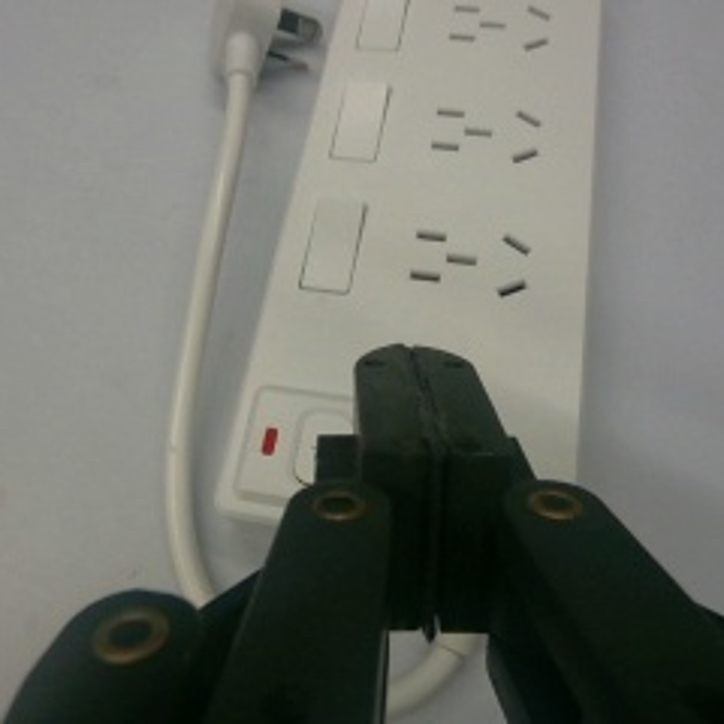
[INFO] the switch at pixel column 336, row 215 real width (centimetres): 1.3
[INFO] the switch at pixel column 336, row 215 camera range (centimetres): 18.3
